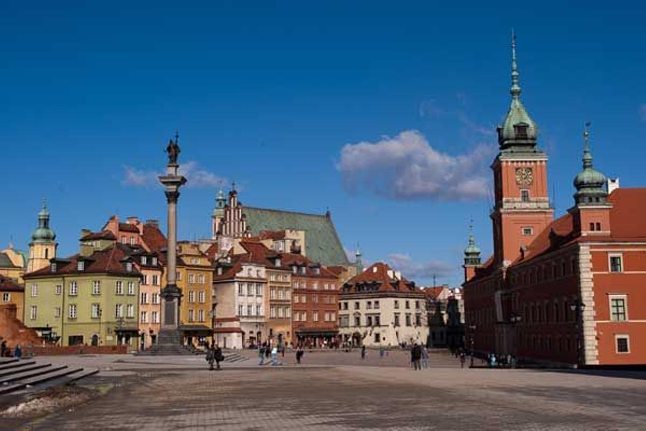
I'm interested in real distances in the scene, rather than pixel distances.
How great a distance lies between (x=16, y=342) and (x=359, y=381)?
161ft

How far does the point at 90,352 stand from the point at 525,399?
5601 cm

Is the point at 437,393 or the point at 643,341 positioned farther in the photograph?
the point at 643,341

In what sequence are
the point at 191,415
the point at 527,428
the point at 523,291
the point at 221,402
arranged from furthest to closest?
1. the point at 523,291
2. the point at 221,402
3. the point at 191,415
4. the point at 527,428

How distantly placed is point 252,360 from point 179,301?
8131mm

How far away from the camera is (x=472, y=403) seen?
24.2 m

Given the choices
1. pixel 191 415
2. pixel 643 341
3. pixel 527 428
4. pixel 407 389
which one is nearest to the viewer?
pixel 527 428

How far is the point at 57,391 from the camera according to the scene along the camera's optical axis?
28.4 m

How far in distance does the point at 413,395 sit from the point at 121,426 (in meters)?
11.4

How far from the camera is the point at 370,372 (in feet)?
152

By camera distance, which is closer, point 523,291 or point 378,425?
point 378,425

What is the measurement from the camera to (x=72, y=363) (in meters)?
51.5

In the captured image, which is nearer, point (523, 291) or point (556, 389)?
point (556, 389)

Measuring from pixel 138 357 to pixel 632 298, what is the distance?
37257mm

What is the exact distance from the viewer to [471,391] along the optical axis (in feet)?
95.3

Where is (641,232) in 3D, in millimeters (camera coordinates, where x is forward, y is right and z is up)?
(59281, 23709, -1260)

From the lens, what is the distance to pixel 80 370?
1662 inches

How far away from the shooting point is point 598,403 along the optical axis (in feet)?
77.3

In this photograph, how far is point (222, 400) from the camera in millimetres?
26953

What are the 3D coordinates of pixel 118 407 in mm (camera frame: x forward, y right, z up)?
(24578, -6313, -5914)

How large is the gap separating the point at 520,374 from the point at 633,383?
9.85 metres

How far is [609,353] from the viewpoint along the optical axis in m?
57.7

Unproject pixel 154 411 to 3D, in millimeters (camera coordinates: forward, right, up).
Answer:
(22984, -4864, -5655)
